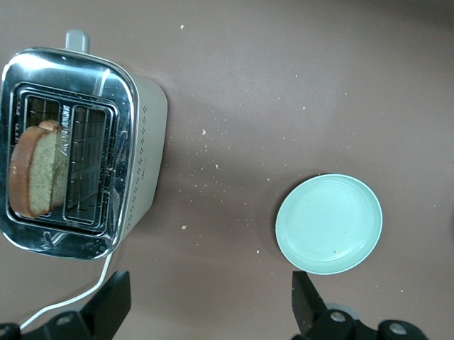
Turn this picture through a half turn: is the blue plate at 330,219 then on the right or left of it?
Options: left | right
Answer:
left
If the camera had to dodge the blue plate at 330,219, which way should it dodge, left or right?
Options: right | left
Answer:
left
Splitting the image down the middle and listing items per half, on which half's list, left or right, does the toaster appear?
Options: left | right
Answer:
left
